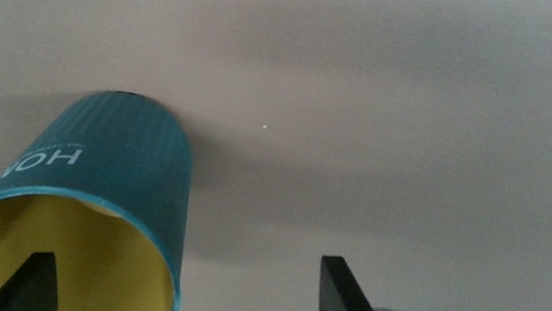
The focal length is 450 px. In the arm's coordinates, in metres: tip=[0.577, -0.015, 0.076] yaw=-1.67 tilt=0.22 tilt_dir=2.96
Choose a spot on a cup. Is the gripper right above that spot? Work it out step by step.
Cup: pixel (94, 195)
Going straight down, the gripper lands at: (202, 163)
Gap right in the image ≈ -0.029 m
Gap up in the image ≈ 0.036 m (as if seen from straight overhead; perspective puts the point's pixel below the landing spot)
Image right, in the arm's axes = (cos(yaw), sin(yaw)) = (cos(-1.67), sin(-1.67)) = (-0.099, -0.995)
Image up, in the arm's axes = (-sin(yaw), cos(yaw)) = (0.995, -0.099)
Move = gap right * image right + gap up * image up = -0.029 * (-0.099, -0.995) + 0.036 * (0.995, -0.099) = (0.039, 0.025) m
Target = tip + move = (0.577, -0.015) + (0.039, 0.025) = (0.616, 0.010) m
Distance to move = sqrt(0.039^2 + 0.025^2) = 0.046 m
Lined up (within 0.02 m)? 0.046 >= 0.02, so no
